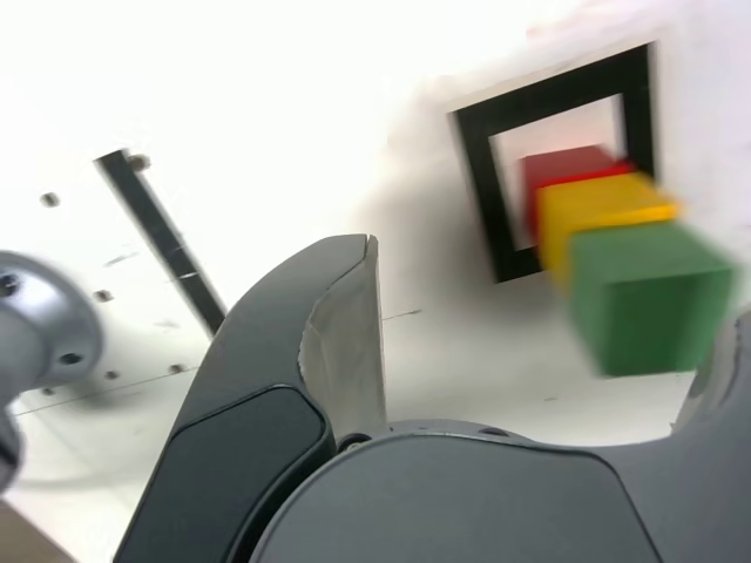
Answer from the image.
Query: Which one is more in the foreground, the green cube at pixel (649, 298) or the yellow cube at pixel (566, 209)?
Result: The green cube.
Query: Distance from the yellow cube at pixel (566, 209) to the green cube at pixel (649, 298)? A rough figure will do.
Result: About 5 cm.
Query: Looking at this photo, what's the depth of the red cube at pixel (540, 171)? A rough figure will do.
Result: About 23 cm.
